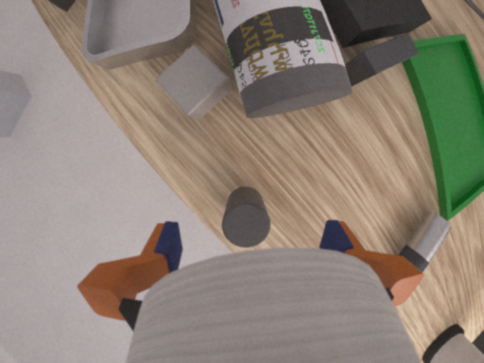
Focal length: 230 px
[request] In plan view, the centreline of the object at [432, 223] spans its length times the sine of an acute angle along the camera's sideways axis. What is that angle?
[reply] 33°
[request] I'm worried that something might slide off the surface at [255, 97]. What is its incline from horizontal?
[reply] 55°
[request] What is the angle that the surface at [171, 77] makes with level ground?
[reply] 0°
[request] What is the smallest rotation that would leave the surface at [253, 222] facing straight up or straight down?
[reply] 0°
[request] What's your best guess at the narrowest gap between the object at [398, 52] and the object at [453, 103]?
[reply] 0.6in
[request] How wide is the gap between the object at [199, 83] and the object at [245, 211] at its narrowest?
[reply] 2.4in
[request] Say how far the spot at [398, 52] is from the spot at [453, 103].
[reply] 4.7in
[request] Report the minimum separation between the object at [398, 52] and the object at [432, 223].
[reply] 5.4in
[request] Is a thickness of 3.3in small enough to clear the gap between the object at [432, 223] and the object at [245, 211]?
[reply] yes
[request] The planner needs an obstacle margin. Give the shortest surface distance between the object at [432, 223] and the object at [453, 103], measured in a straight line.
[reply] 0.3in
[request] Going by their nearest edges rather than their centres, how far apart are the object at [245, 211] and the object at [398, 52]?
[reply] 4.6in
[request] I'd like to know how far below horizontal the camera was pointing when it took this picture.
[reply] 81°
